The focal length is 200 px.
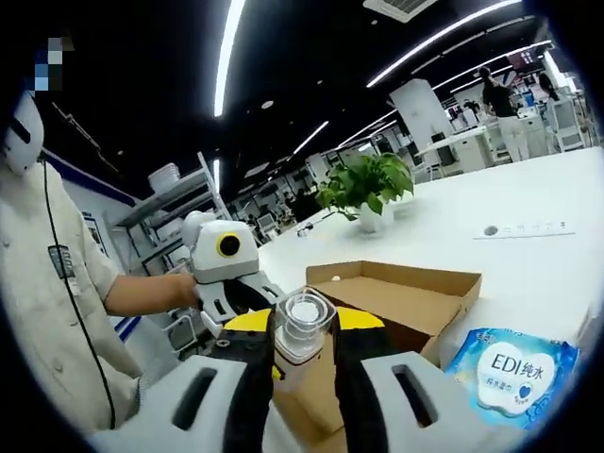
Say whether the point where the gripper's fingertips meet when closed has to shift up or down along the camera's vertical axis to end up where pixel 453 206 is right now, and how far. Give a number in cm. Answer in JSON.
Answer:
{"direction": "up", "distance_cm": 11.3}

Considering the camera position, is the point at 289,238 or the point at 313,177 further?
the point at 313,177

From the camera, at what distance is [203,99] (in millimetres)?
2058

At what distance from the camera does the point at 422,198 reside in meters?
0.782

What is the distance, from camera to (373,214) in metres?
0.700

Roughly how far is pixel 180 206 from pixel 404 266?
383.5 centimetres

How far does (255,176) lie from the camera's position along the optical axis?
5.787 meters

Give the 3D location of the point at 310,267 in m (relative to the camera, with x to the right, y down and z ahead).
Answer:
(0.014, 0.094, 0.412)

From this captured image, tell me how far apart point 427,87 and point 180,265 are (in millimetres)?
6628

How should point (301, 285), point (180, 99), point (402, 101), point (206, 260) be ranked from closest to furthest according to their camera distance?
point (206, 260), point (301, 285), point (180, 99), point (402, 101)

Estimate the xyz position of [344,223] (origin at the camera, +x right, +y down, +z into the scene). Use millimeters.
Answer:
(230, 1, 1085)

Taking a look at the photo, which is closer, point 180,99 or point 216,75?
point 216,75

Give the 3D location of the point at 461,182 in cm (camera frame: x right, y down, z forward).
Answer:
(70.1, -17.9, 66.0)

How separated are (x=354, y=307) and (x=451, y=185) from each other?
2.623 feet

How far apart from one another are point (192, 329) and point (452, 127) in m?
6.299

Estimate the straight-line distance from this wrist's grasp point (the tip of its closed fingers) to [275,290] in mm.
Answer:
88

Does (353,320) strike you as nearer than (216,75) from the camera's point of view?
Yes

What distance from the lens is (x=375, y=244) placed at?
0.624 m

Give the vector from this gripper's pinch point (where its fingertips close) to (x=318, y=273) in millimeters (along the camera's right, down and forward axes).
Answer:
(21, 52, 288)

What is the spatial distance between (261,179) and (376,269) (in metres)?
5.865

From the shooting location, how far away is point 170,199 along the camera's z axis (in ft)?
7.611

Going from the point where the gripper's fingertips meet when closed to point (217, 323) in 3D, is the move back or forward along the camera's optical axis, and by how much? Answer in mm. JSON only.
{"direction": "forward", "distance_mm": 19}

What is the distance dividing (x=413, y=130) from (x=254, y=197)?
4989 millimetres

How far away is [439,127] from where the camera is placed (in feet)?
12.650

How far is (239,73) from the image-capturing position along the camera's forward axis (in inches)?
75.08

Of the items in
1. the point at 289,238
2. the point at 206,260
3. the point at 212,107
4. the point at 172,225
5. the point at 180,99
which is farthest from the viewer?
the point at 172,225

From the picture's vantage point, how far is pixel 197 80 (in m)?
1.656
